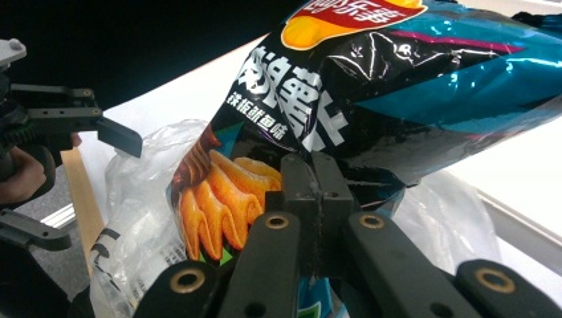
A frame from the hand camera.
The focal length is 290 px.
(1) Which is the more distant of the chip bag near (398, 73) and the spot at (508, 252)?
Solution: The spot at (508, 252).
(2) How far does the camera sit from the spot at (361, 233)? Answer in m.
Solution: 0.066 metres.
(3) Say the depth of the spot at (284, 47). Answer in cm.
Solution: 13.6 centimetres.
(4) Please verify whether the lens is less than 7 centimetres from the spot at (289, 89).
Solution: No.
